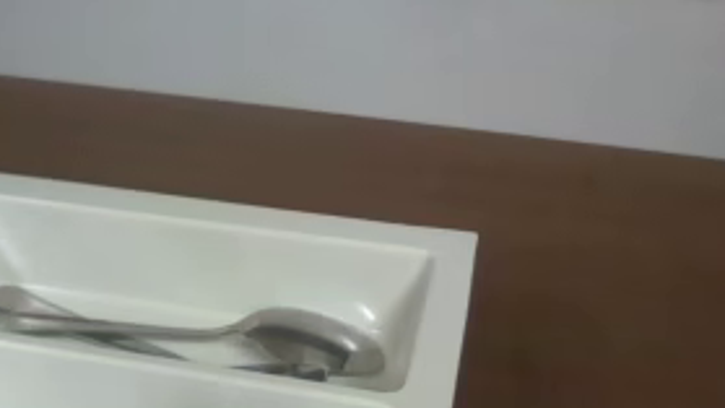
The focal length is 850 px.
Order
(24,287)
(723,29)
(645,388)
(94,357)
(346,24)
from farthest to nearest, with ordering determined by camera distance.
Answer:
(346,24) > (723,29) > (24,287) > (645,388) > (94,357)

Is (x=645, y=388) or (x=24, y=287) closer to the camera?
(x=645, y=388)

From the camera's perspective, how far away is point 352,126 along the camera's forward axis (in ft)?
2.041

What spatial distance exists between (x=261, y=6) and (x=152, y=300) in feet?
0.935

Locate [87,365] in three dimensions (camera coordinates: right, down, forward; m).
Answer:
(-0.102, 0.060, 0.314)

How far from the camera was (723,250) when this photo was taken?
0.485 m

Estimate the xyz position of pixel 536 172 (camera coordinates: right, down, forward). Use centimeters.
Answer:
(11.7, -2.1, 56.7)

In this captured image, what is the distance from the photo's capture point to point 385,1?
60.4 cm

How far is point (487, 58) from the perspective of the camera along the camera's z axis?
608 millimetres

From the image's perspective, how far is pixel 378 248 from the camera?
0.384 metres

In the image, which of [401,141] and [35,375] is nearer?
[35,375]

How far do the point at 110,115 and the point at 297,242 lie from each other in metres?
0.294

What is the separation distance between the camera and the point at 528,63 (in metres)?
0.603

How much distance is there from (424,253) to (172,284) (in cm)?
12.6

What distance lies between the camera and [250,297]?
0.406m

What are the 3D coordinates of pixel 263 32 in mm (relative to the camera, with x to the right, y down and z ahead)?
(-74, -128, 633)

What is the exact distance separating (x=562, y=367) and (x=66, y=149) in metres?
0.365

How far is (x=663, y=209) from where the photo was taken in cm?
52.9

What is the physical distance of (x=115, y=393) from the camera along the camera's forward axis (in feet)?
1.035

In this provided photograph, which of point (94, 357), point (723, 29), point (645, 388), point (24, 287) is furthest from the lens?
point (723, 29)

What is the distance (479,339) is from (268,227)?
114 mm

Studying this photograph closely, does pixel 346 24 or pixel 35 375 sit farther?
pixel 346 24

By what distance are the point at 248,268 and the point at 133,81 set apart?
0.327 meters
